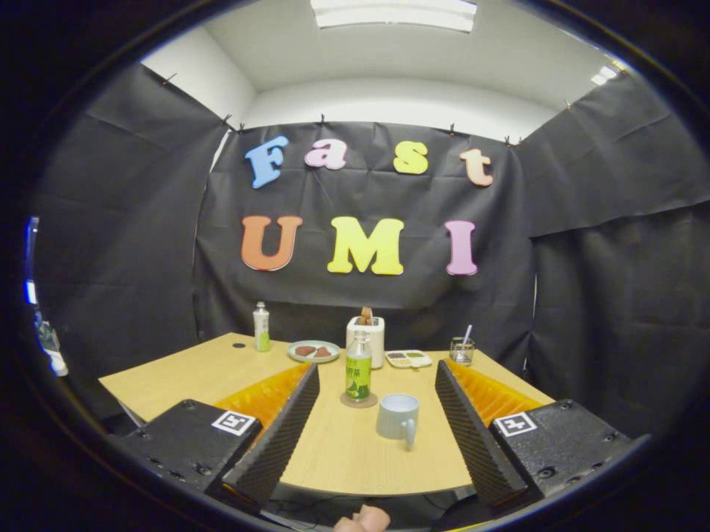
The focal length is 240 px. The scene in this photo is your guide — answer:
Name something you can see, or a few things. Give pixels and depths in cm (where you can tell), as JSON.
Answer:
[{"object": "small white bottle", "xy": [261, 326], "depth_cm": 82.0}, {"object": "white toaster", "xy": [366, 334]}, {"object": "pale blue cup", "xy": [398, 417], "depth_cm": 33.6}, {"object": "round coaster", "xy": [361, 404], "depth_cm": 47.9}, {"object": "green-labelled juice bottle", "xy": [359, 372], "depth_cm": 50.4}, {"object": "worktop", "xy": [198, 373], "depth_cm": 49.9}]

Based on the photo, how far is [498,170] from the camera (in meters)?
1.107

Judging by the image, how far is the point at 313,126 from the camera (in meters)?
1.203

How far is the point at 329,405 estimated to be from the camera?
0.472 m

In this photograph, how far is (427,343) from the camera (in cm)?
102.6

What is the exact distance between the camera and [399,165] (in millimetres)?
1147

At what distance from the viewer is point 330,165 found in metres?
1.161

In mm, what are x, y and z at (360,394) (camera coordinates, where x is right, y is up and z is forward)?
(4, -355, 498)

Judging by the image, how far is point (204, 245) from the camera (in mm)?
1052

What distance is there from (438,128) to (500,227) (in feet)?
2.632

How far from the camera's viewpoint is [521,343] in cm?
97.9

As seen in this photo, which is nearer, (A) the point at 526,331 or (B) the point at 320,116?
(A) the point at 526,331

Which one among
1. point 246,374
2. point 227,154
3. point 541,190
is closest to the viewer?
point 246,374

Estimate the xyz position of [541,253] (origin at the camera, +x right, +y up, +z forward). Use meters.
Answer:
(0.971, 0.082, 0.973)

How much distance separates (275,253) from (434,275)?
29.97 inches

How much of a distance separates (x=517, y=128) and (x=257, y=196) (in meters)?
1.809

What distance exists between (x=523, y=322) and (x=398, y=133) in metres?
1.402
